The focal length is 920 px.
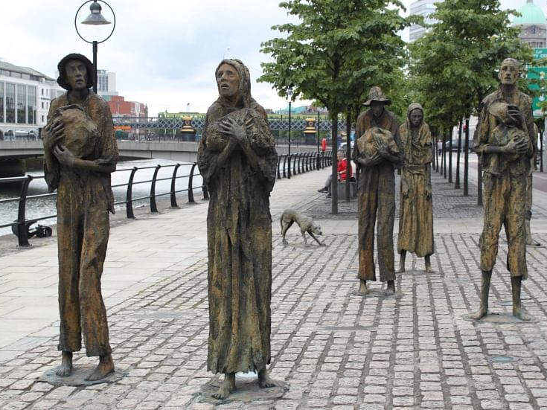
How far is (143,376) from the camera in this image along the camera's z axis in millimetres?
6492

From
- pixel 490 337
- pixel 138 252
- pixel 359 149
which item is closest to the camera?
pixel 490 337

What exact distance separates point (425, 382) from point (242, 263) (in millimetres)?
1538

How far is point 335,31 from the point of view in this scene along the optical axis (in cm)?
2019

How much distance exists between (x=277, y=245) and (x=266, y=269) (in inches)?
375

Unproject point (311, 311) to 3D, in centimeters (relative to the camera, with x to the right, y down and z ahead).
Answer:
(37, 104, 905)

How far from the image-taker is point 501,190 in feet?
27.2

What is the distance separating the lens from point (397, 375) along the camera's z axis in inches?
253

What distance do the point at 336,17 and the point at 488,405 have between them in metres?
16.1

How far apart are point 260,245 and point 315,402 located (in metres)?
1.04

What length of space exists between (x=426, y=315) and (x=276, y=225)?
10005mm

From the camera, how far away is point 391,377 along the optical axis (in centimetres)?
638

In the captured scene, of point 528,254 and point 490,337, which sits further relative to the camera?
point 528,254

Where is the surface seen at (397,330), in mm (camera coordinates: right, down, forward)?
(1083, 1096, 8038)

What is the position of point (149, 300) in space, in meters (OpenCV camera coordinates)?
(-1.32, 1.01, 9.84)

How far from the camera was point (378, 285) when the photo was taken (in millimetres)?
10787

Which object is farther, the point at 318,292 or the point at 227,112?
the point at 318,292

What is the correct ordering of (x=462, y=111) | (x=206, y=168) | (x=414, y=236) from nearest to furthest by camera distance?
1. (x=206, y=168)
2. (x=414, y=236)
3. (x=462, y=111)

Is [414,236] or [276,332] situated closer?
[276,332]

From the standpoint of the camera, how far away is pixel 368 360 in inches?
272

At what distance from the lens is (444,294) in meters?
10.0

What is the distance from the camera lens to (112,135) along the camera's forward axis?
6427 mm

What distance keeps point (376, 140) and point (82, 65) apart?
426cm
